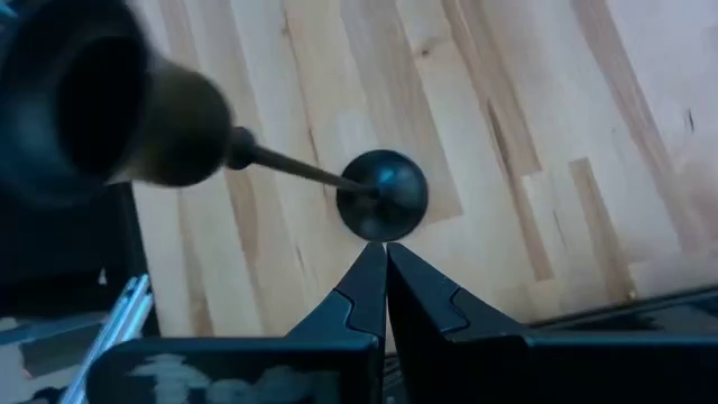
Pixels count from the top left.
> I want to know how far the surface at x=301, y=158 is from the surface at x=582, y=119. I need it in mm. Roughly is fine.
Close to 204 millimetres.
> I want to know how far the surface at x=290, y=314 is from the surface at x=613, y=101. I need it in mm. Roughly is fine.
Close to 276 millimetres.
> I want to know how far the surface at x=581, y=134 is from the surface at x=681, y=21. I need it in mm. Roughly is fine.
Close to 91 millimetres.
